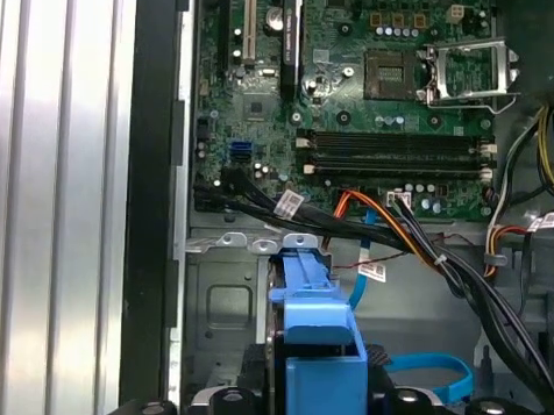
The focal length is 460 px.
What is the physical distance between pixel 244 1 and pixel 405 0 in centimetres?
13.4

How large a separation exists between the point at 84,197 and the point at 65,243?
41 mm

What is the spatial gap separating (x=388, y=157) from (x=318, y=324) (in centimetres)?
26.4

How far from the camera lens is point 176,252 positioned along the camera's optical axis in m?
0.219

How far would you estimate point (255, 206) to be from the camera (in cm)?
31.5

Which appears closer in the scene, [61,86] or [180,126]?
[180,126]

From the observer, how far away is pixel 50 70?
0.391 meters

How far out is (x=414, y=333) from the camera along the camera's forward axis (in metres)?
0.389

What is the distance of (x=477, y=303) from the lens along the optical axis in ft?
0.980

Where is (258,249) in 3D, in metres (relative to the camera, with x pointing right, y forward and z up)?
(-0.009, 0.230, -0.021)

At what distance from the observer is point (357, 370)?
12.1 centimetres

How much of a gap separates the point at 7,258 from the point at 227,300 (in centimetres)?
18.7

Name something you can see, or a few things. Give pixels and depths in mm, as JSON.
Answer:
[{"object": "blue bracket", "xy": [320, 341], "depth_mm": 124}, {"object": "bay floor", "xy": [220, 303], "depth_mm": 383}]

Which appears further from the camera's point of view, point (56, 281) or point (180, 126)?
point (56, 281)

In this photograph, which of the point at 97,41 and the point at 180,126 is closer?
the point at 180,126

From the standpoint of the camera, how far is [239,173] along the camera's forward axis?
0.322 m

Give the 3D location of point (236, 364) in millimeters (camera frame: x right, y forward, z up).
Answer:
(-33, 381, -128)

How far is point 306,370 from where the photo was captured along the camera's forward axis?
0.400ft
